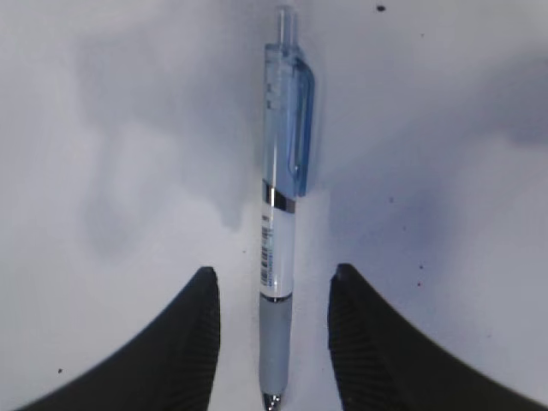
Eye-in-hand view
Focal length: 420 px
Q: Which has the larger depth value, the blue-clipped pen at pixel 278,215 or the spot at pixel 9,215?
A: The spot at pixel 9,215 is more distant.
